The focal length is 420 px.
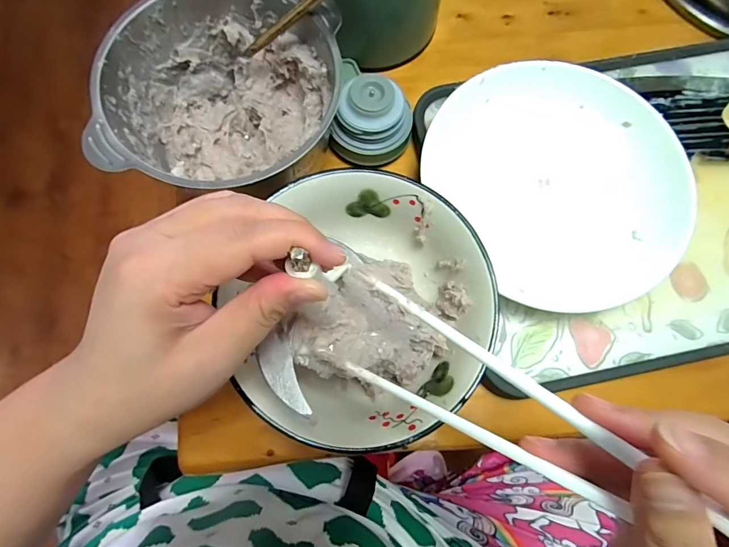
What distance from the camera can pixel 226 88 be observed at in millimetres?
373

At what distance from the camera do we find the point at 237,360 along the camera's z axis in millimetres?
185

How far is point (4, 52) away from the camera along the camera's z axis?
1365mm

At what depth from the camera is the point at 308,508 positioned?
1.106ft

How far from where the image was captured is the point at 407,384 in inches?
11.85

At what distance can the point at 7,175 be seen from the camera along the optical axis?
127.4 cm

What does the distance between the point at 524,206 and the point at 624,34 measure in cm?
24.7

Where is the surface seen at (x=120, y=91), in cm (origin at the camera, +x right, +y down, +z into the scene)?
(-18.5, -13.9, 31.6)

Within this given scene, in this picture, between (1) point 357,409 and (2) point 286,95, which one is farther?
(2) point 286,95

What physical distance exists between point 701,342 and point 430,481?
0.505m

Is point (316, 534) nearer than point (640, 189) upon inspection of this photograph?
Yes

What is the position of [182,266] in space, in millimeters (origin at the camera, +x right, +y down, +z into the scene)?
(-69, -3, 159)

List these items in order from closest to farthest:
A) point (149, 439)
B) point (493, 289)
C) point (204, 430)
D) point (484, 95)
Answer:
point (493, 289) → point (204, 430) → point (484, 95) → point (149, 439)

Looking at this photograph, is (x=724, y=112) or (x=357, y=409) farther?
(x=724, y=112)

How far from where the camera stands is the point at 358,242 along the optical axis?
348mm

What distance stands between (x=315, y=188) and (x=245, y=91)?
0.137m

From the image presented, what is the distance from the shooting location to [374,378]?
0.707ft

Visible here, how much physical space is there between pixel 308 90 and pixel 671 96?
33.8cm

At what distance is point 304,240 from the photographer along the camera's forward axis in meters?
0.171

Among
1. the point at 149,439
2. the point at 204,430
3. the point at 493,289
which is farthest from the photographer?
the point at 149,439

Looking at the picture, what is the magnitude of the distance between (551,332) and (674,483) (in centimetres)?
21.8

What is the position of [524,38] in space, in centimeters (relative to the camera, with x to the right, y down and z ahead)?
(16.7, -24.6, 43.5)

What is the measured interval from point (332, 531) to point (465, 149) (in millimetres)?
322
